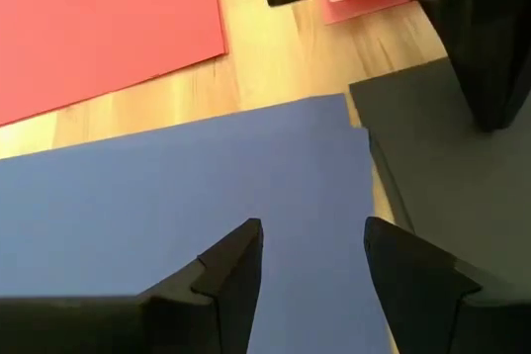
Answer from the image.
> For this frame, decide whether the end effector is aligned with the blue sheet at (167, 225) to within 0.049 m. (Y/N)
N
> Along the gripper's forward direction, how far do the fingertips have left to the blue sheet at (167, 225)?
0.06 m
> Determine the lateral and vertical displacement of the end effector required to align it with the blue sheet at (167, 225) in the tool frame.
left 0.08 m, down 0.03 m
